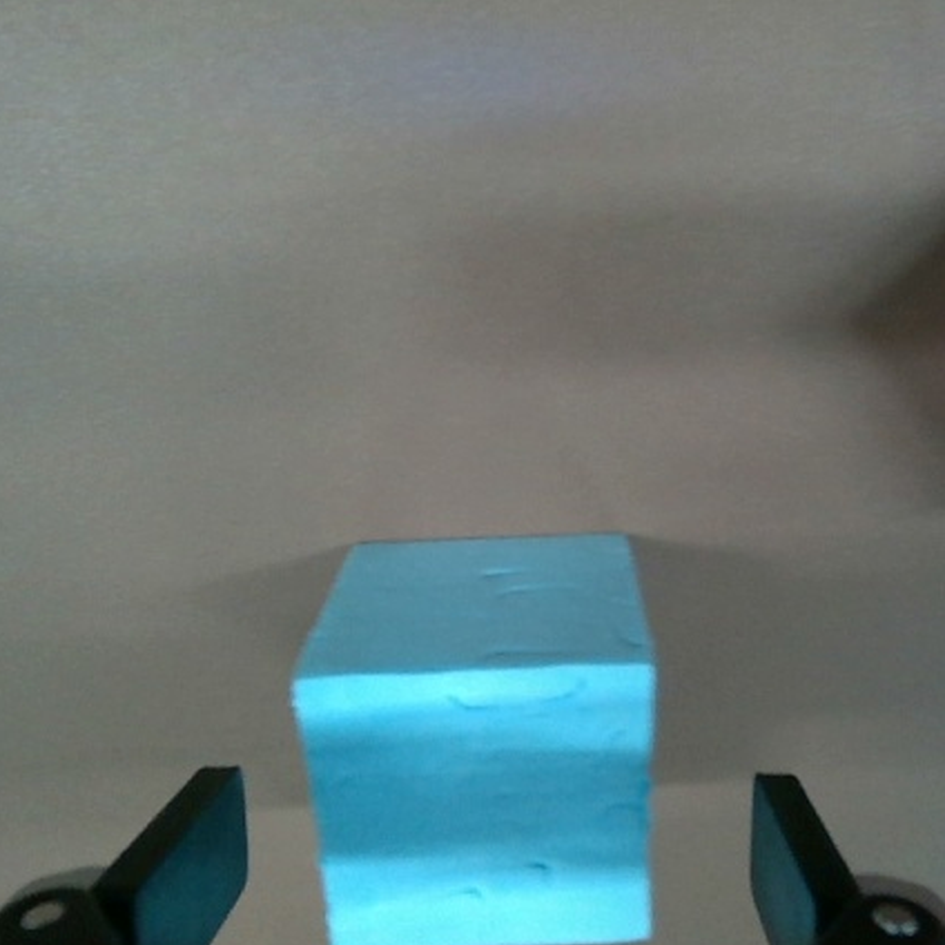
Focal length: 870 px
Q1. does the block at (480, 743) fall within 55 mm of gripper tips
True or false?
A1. true

